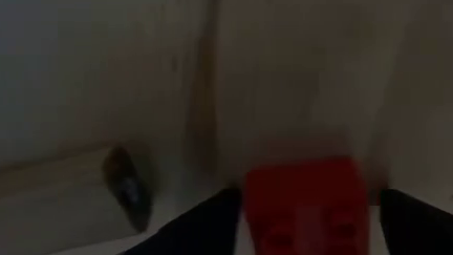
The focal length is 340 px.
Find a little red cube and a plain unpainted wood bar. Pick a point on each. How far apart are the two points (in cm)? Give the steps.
Little red cube: pixel (308, 224), depth ≈ 8.7 cm
Plain unpainted wood bar: pixel (30, 215), depth ≈ 9.3 cm
Difference in the image plane ≈ 7.6 cm
Depth difference = 9.3 − 8.7 = 0.6 cm
Distance = √(difference in the image plane² + depth difference²) = √(7.6² + 0.6²) = 7.6 cm
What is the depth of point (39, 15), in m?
0.075
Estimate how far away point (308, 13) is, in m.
0.077
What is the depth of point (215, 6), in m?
0.075
